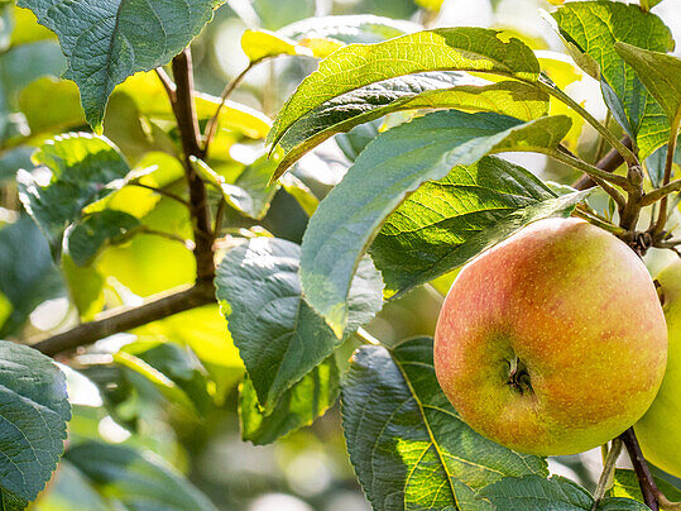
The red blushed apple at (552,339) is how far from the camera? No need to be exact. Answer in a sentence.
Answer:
I'd estimate 18 in.
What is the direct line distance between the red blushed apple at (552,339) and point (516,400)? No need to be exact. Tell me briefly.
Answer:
Straight line: 1 in.
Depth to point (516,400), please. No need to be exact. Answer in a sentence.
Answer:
That's 19 in.
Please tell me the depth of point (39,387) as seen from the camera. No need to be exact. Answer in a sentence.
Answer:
The camera is 20 in from point (39,387).
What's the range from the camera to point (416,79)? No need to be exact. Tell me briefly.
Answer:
Roughly 19 in.
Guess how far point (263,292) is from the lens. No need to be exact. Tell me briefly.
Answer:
Approximately 21 in.
